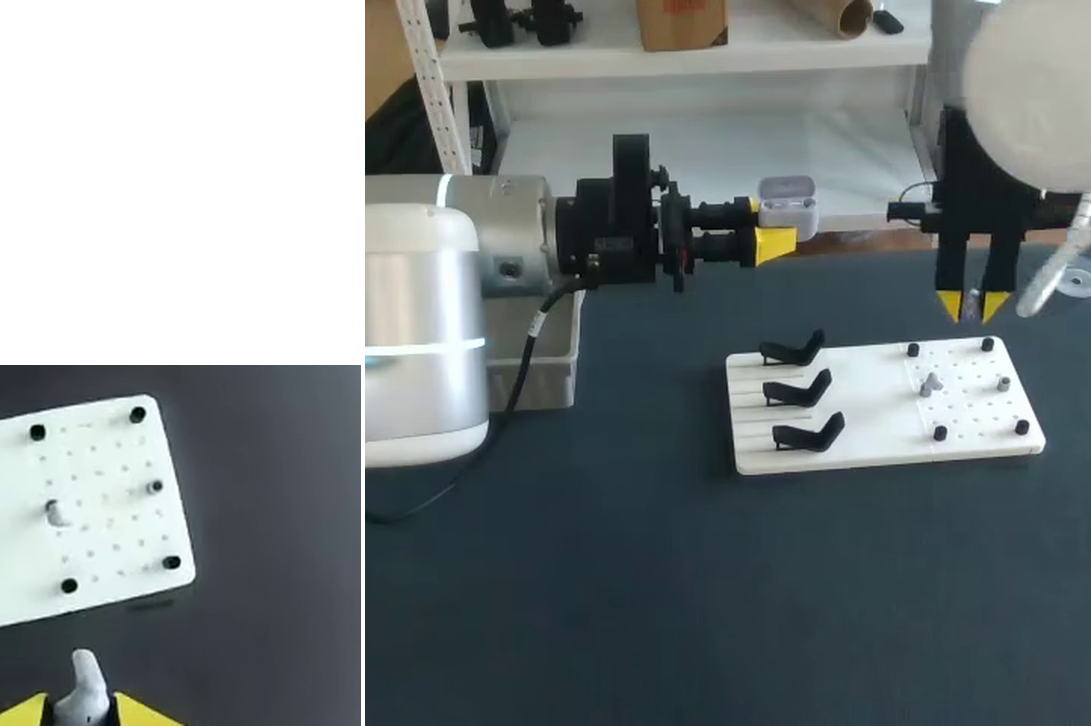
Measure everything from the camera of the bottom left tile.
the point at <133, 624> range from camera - 29.7 centimeters
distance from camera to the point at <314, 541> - 35.5 centimeters
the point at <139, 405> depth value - 30.3 centimeters
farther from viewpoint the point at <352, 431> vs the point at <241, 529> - the point at <352, 431>
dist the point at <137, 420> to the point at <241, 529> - 12.5 centimeters
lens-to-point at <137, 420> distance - 29.6 centimeters
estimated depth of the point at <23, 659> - 26.9 centimeters
